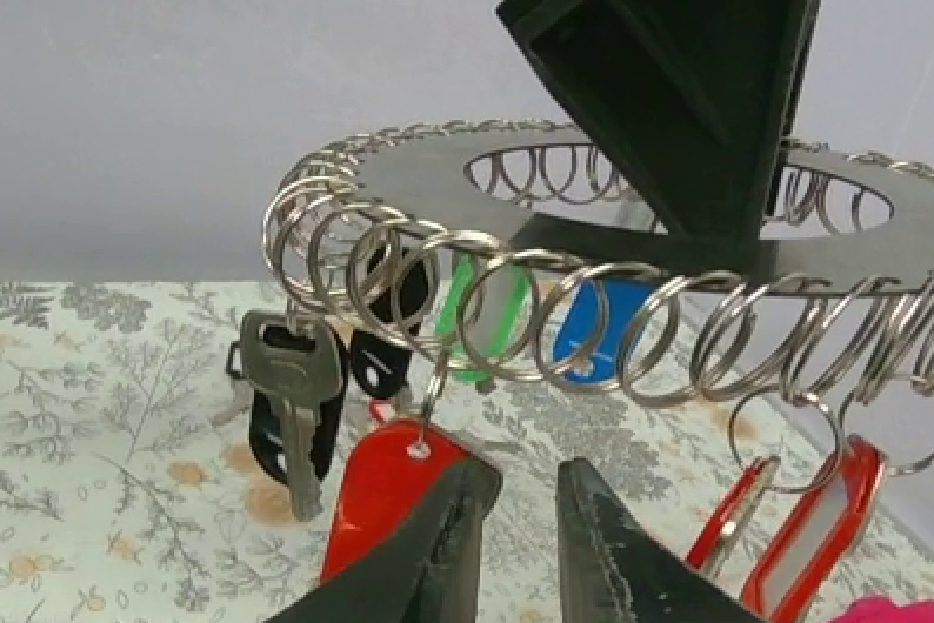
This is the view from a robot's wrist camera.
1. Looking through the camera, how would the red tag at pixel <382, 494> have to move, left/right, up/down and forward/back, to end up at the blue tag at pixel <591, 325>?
3.3 cm to the right / 2.7 cm up / 1.8 cm back.
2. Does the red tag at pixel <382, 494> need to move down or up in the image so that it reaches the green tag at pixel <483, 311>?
Up.
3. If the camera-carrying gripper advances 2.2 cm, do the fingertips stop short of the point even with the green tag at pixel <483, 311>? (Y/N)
N.
